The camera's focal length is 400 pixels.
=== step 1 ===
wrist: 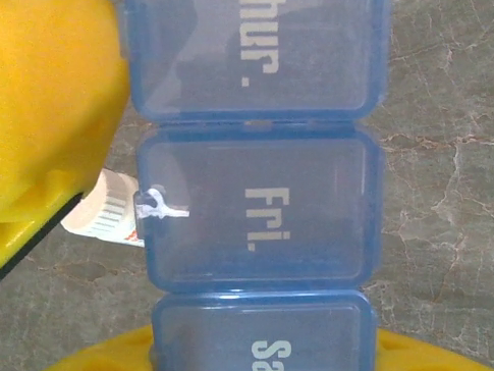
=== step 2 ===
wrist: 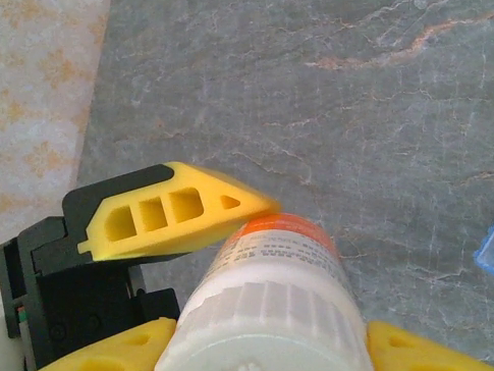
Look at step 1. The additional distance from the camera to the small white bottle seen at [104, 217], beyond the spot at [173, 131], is 16.6 cm.
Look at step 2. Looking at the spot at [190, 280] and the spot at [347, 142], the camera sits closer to the spot at [347, 142].
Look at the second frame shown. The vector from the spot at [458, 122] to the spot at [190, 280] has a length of 31.8 cm.
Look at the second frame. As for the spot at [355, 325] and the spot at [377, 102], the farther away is the spot at [377, 102].
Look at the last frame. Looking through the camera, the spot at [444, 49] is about 27.1 cm away.
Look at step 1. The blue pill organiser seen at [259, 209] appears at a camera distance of 6.6 cm.
